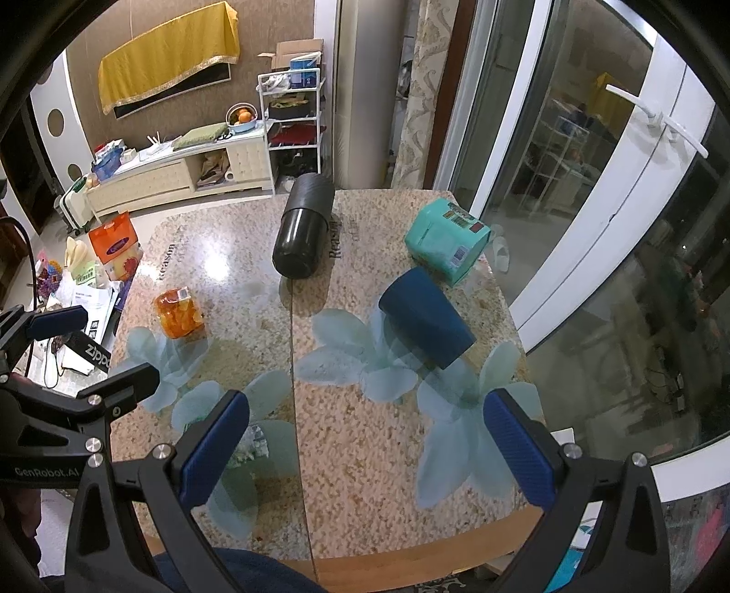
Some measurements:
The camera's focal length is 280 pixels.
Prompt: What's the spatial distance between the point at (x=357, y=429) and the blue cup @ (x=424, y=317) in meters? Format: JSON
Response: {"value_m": 0.15}

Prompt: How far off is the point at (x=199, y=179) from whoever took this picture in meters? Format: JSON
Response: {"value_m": 1.58}

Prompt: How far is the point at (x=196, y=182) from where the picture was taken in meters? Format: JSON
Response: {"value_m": 1.56}

